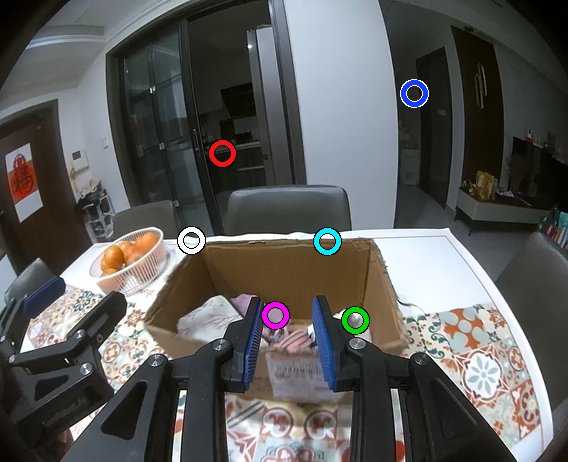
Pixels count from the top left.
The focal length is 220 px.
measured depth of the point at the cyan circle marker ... 25 cm.
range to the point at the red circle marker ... 314 cm.
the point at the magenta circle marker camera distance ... 28 cm.
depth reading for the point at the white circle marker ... 63 cm.
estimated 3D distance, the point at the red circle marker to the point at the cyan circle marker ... 339 cm.
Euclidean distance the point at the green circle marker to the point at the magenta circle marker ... 12 cm.
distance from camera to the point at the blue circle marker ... 231 cm.
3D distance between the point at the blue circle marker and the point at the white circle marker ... 361 cm.
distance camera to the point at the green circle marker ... 21 cm.
